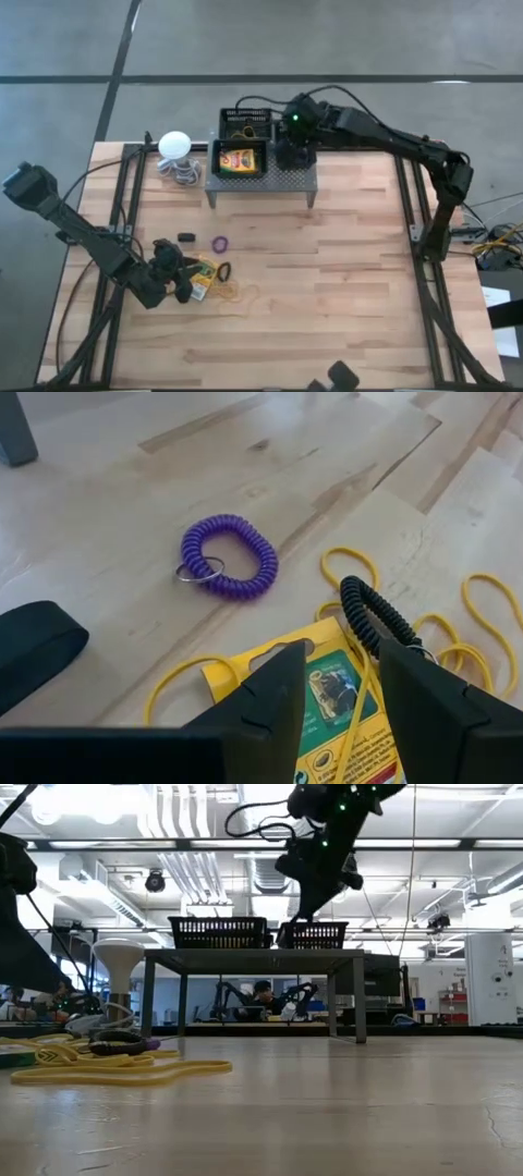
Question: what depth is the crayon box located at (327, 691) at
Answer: 0.156 metres

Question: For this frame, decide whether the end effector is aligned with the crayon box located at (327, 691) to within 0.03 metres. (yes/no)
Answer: No

